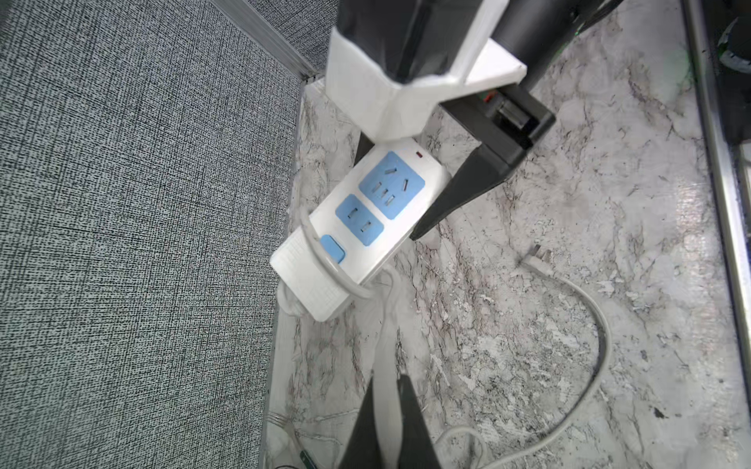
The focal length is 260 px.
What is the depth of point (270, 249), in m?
0.63
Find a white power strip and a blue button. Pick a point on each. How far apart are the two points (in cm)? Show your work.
White power strip: pixel (369, 213), depth ≈ 18.0 cm
Blue button: pixel (329, 245), depth ≈ 18.4 cm
Gap in the image plane ≈ 3.4 cm
Depth gap = 18.4 − 18.0 = 0.4 cm
Total distance = √(gap in the image plane² + depth gap²) = √(3.4² + 0.4²) = 3.4 cm
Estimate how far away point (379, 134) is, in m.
0.08
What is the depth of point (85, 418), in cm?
38.1
